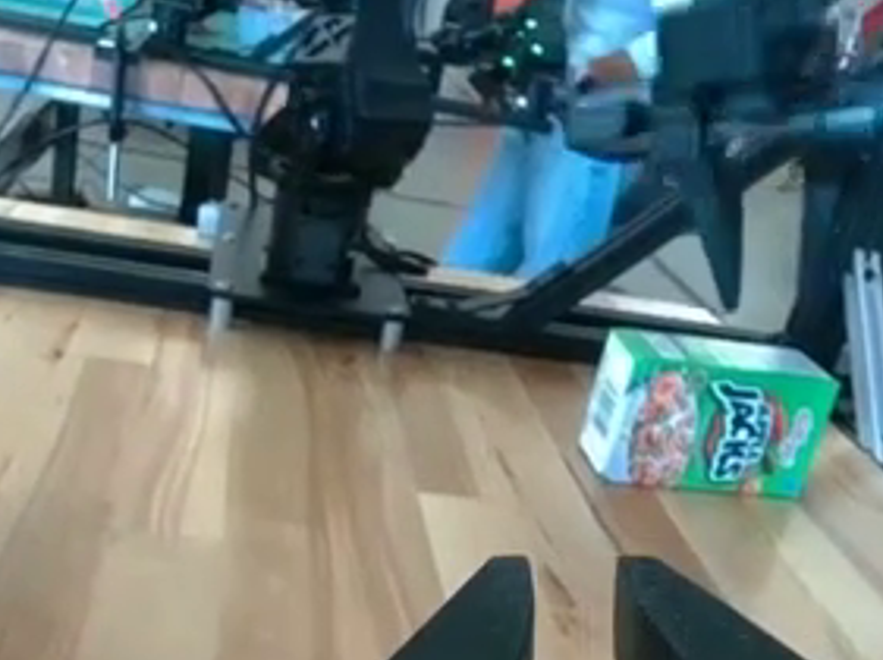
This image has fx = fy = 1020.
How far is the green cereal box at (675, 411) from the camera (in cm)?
55.3
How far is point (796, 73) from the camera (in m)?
0.427
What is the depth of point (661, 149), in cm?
46.2
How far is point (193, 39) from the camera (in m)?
1.682
